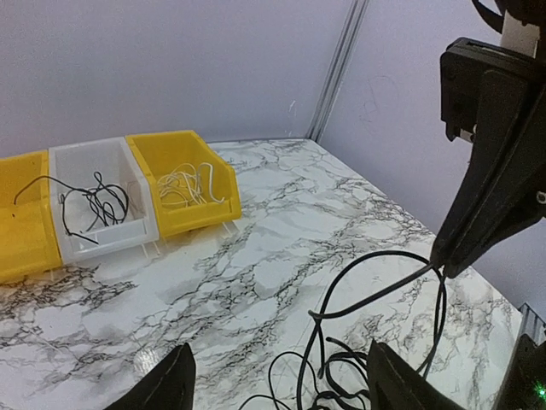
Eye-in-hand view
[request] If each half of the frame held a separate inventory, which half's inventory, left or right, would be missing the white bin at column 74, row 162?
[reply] right
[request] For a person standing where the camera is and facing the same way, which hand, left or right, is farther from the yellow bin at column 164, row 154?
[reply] right
